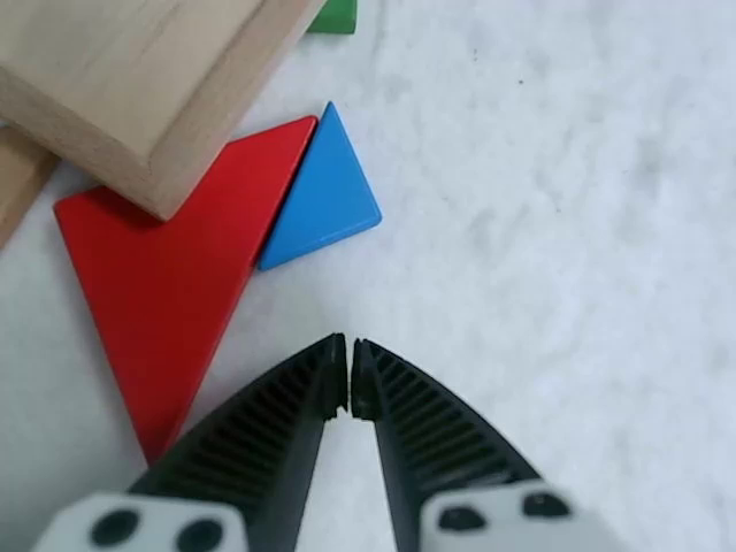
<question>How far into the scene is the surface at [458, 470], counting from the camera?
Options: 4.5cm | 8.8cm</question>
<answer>8.8cm</answer>
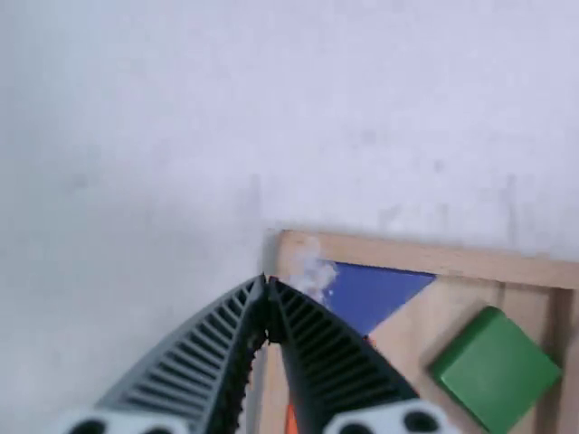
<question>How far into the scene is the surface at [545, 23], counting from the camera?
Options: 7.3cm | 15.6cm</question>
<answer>15.6cm</answer>
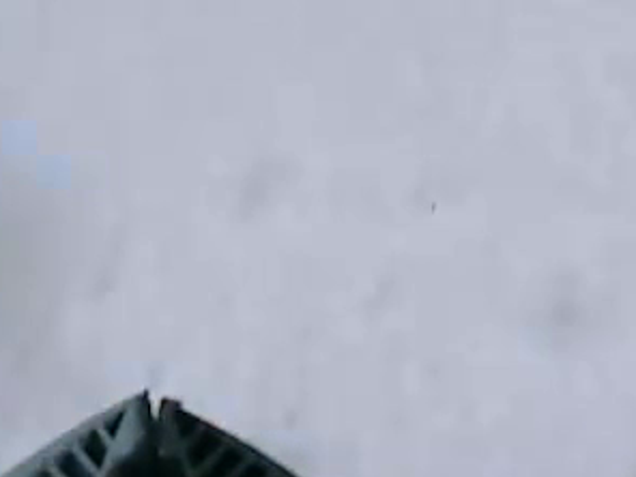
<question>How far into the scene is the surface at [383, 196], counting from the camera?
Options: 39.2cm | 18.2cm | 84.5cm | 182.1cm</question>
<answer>18.2cm</answer>
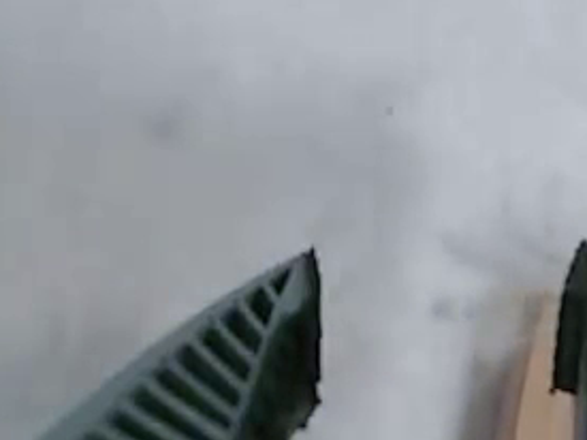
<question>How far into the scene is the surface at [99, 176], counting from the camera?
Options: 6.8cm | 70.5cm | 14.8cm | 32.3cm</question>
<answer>14.8cm</answer>
